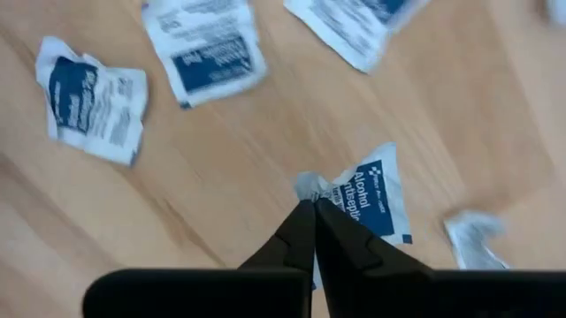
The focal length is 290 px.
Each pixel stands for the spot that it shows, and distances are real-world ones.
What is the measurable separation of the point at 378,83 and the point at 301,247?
106mm

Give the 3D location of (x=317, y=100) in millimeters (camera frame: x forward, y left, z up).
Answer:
(144, -17, 30)

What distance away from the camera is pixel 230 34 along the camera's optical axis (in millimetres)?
130

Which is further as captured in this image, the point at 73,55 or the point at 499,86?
the point at 499,86

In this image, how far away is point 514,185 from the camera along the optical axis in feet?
0.556

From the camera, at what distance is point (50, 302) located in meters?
0.167

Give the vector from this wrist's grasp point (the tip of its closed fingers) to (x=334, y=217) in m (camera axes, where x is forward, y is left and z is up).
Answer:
(-0.023, -0.005, 0.002)

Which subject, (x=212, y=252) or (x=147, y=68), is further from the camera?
(x=212, y=252)

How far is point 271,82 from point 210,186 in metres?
0.063

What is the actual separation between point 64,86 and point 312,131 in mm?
118

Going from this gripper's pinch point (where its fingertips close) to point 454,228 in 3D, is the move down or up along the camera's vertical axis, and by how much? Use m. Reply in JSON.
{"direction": "down", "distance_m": 0.023}

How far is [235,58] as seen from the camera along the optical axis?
133 mm

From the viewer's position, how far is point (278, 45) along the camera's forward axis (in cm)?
13.5

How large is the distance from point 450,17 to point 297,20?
7.4 centimetres

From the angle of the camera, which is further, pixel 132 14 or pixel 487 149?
pixel 487 149

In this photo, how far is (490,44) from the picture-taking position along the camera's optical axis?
143mm

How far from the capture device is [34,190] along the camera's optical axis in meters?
0.146

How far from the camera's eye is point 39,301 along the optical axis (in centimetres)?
16.6

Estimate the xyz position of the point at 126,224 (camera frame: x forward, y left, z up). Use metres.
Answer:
(0.156, 0.085, -0.035)

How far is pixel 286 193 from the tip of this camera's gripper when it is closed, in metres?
0.050

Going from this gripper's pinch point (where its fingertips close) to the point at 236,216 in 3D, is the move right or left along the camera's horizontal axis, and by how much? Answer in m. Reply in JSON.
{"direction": "left", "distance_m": 0.037}

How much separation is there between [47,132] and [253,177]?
0.102 meters

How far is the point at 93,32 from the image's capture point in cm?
12.6

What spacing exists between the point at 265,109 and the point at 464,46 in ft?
0.341

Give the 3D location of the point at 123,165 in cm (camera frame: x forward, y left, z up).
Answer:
(14.6, 8.2, -0.2)
